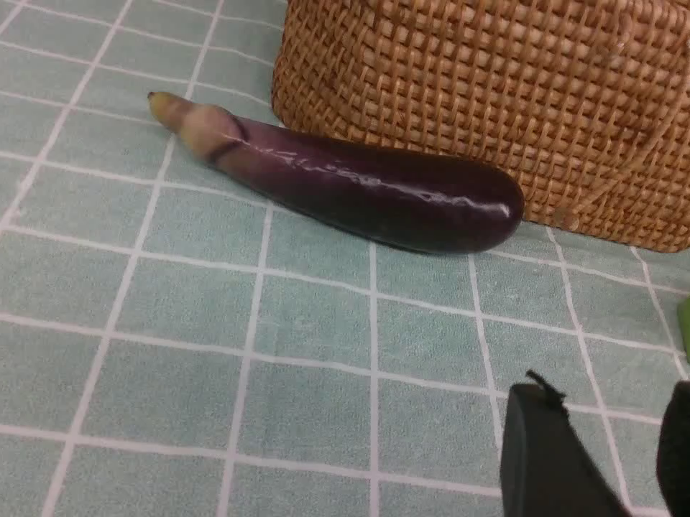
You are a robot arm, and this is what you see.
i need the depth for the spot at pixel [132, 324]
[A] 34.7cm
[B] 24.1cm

B

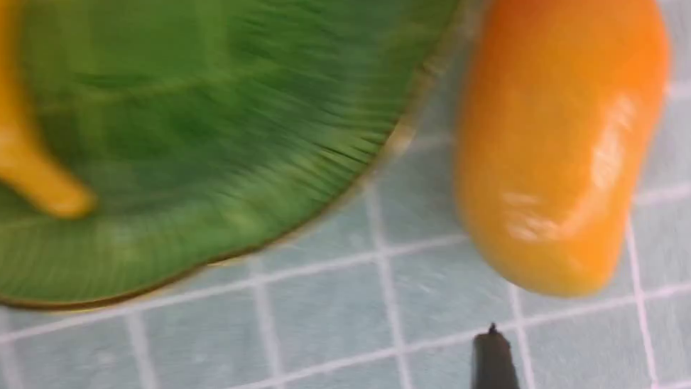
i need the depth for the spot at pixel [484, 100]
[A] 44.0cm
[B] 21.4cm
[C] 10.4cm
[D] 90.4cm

B

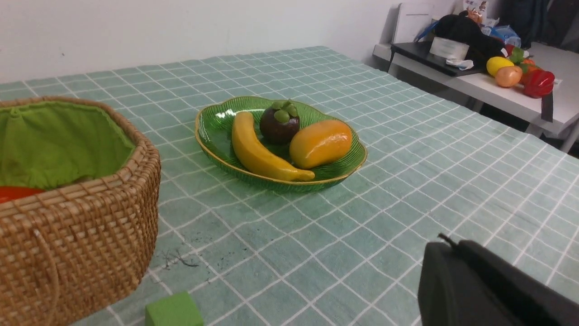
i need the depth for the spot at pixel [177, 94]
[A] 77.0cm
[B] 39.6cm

A

